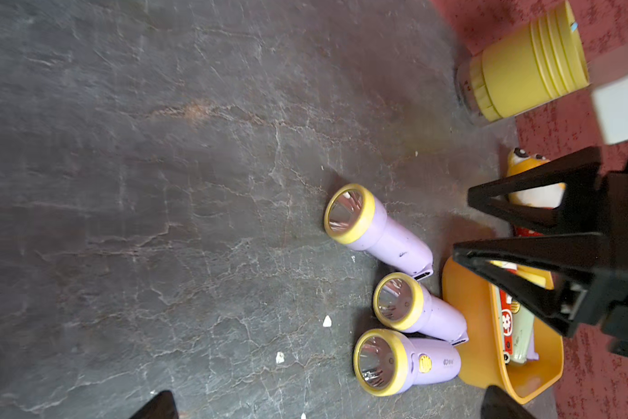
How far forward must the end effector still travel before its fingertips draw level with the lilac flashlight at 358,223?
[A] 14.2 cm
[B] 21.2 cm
[A]

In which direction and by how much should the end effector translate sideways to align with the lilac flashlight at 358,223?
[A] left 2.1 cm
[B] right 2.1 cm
[B]

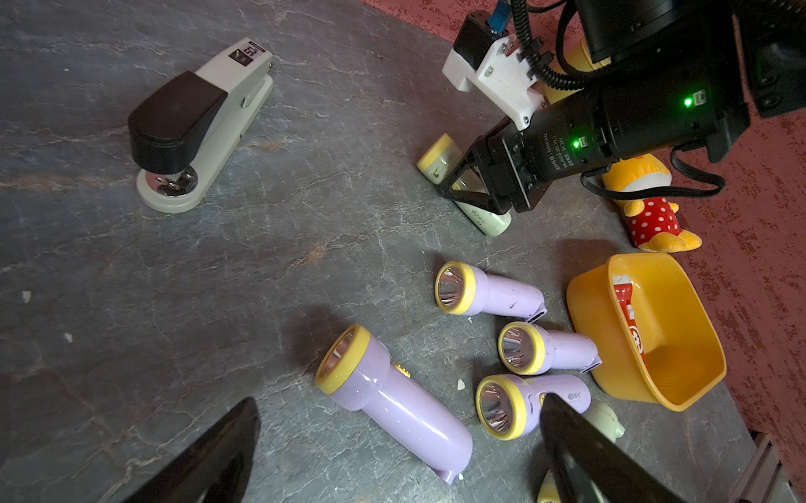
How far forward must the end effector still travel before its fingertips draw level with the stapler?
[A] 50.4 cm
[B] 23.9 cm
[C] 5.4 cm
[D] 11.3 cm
[D]

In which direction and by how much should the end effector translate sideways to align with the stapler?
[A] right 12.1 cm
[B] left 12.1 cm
[B]

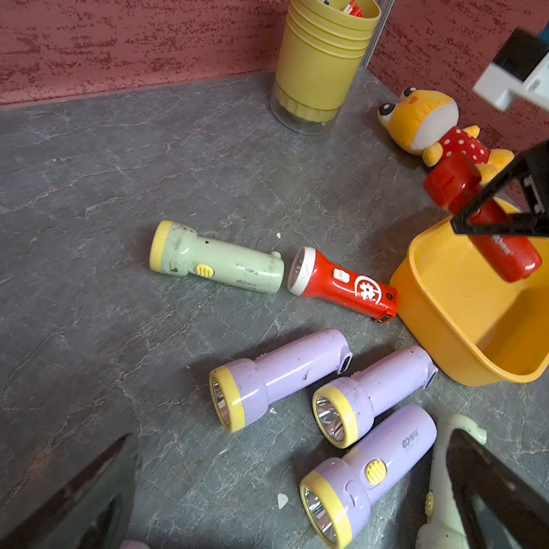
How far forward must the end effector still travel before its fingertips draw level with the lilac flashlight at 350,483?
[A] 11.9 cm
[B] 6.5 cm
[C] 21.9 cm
[B]

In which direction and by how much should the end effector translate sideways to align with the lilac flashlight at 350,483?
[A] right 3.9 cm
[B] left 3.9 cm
[A]

